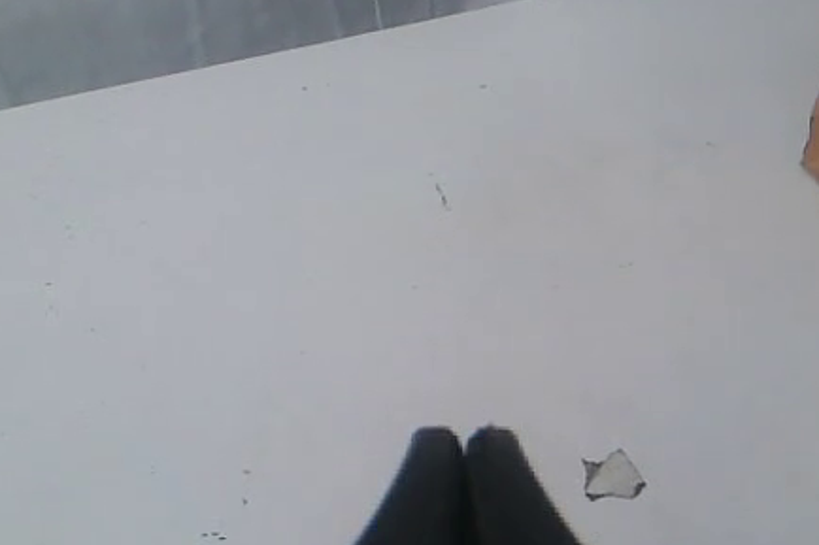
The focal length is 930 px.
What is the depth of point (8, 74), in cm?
77.8
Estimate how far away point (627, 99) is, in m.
0.555
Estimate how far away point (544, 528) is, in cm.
9.0
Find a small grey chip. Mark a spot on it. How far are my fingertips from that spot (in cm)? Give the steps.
Where the fingertips would meet: pixel (464, 495), depth ≈ 12.0 cm
Small grey chip: pixel (610, 478), depth ≈ 32.5 cm
Ahead = object depth − fingertip depth = 32.5 − 12.0 = 20.5 cm
Right of the fingertips ≈ 5.4 cm
Down from the fingertips ≈ 4.8 cm
Straight-line distance = √(ahead² + right² + down²) = √(20.5² + 5.4² + 4.8²) = 21.7 cm
